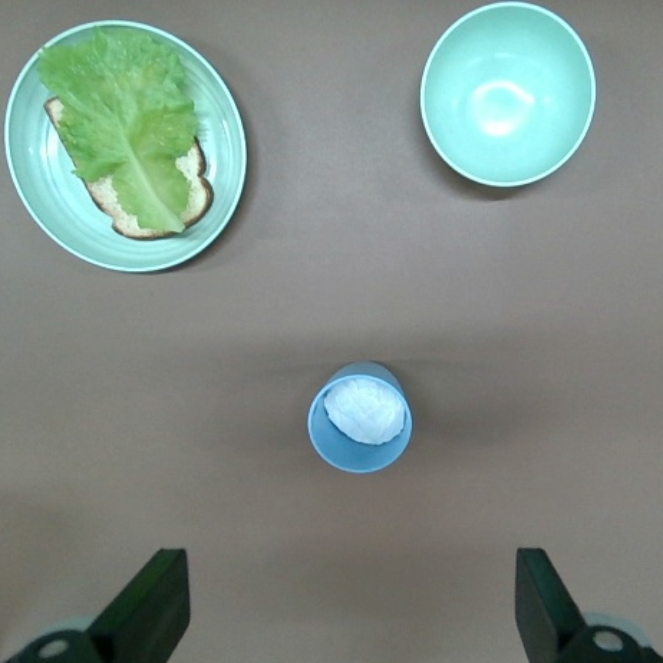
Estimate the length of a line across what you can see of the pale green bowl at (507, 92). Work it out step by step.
True size ≈ 13.4 cm
Edges: (421, 93), (594, 93)
Size in the image = 594 - 421 = 173 px
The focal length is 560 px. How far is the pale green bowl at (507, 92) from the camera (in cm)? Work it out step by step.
Distance = focal length * true size / size in the image = 560 * 13.4 / 173 = 43.4 cm
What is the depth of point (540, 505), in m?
0.548
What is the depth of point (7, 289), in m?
0.504
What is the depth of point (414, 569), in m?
0.561
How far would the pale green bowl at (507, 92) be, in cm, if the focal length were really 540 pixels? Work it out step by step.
Distance = focal length * true size / size in the image = 540 * 13.4 / 173 = 41.8 cm
